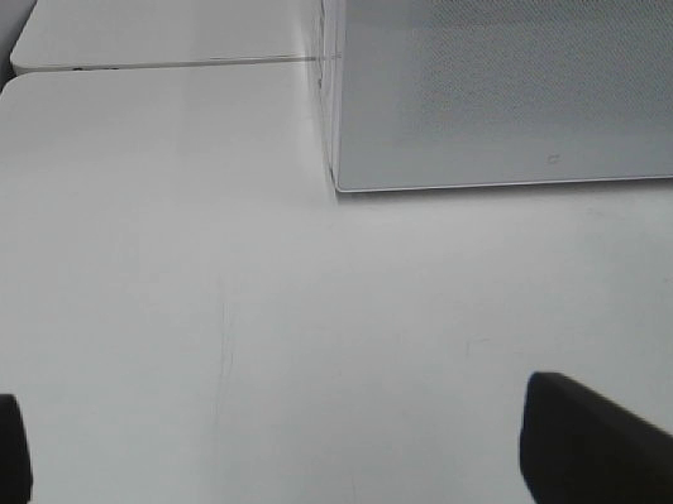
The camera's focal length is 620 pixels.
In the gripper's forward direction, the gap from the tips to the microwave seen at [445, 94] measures 37 centimeters.
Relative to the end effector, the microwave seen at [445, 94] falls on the right.
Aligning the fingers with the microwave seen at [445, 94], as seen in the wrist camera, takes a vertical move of 3 centimeters up.
